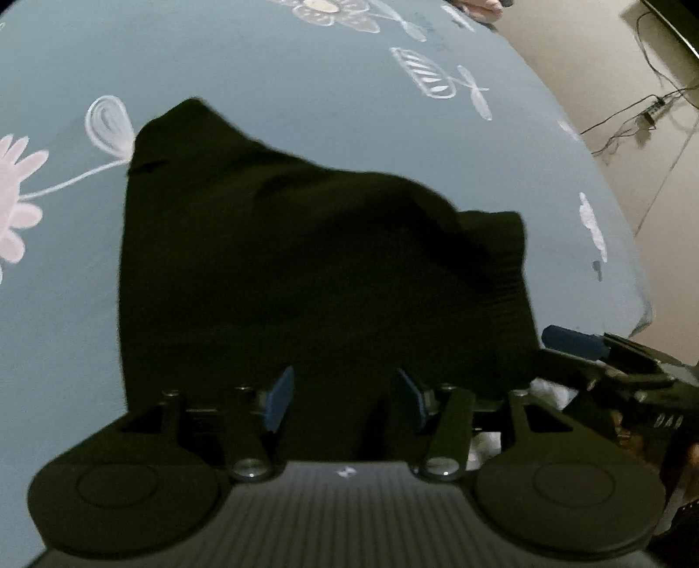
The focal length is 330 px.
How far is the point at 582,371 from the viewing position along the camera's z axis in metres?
0.137

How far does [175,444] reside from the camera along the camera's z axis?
6.6 cm

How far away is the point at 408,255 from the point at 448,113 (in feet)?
0.795

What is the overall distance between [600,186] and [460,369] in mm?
708

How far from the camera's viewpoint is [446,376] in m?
0.213

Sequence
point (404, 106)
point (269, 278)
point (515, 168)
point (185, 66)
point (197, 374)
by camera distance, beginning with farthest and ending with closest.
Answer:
point (515, 168)
point (404, 106)
point (185, 66)
point (269, 278)
point (197, 374)

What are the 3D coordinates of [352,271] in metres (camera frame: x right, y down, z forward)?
(0.004, -0.015, 0.201)

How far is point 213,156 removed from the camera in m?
0.184

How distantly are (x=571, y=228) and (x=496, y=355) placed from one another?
0.323 metres

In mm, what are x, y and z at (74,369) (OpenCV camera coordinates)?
(-151, 41, 131)

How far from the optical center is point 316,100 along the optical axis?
0.256 meters

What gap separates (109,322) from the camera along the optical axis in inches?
5.79

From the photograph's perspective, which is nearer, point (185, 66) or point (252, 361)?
point (252, 361)

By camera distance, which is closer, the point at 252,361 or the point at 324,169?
the point at 252,361

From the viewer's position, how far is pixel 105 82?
0.571 feet

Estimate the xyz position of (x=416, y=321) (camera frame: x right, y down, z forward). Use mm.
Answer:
(46, 17, 213)

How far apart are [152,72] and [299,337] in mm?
259

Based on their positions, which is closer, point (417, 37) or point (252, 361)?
point (252, 361)

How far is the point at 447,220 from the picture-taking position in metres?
0.225

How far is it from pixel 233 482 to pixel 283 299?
12.6 centimetres

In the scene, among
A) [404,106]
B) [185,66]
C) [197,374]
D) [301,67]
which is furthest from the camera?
[404,106]

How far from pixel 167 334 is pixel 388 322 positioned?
130 millimetres

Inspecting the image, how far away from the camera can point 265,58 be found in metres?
0.249
